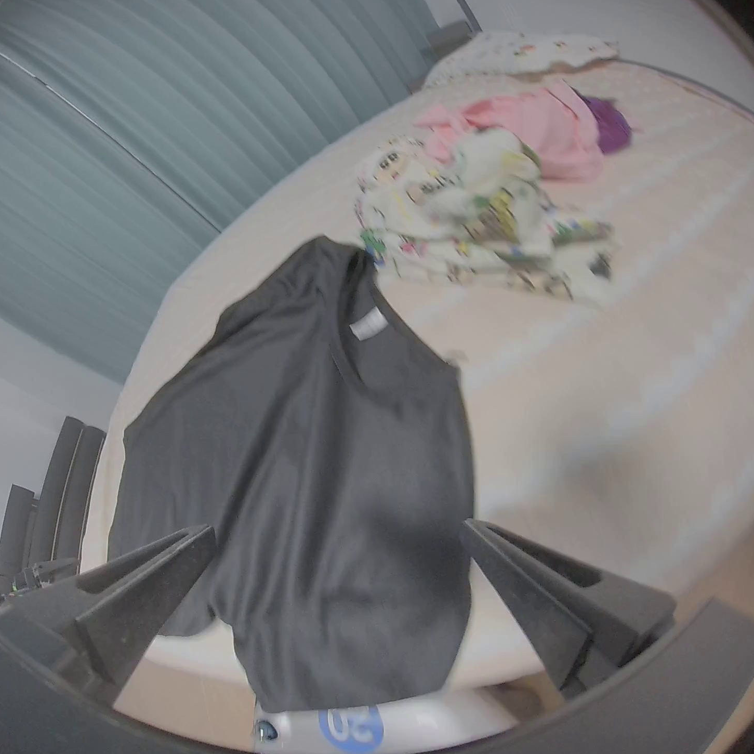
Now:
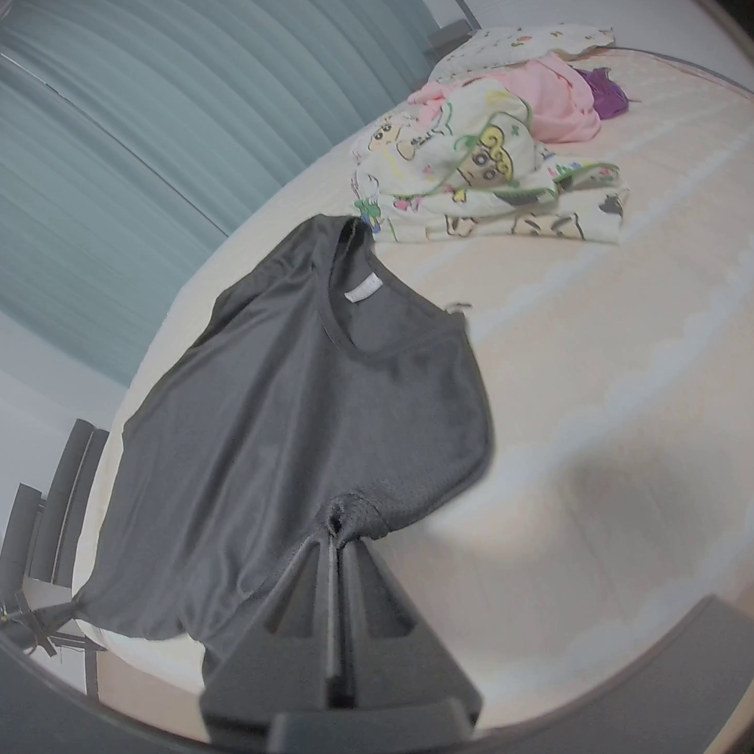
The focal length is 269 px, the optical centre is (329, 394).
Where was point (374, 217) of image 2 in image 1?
[379, 251]
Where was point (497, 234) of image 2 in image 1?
[493, 286]
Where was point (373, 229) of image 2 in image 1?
[377, 260]
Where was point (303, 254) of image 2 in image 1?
[306, 276]
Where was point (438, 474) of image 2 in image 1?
[434, 503]
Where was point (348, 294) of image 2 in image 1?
[355, 329]
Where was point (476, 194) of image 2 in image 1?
[478, 249]
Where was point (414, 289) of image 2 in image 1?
[416, 332]
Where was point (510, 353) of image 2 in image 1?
[495, 405]
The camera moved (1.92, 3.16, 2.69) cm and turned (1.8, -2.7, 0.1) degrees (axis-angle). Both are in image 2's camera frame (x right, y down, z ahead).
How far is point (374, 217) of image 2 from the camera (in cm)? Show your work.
Match in image 1: (379, 251)
Lens distortion: too large to triangulate
Estimated depth ≈ 21.8 cm
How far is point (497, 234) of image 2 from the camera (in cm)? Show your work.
Match in image 1: (493, 286)
Lens distortion: too large to triangulate
Estimated depth ≈ 15.6 cm
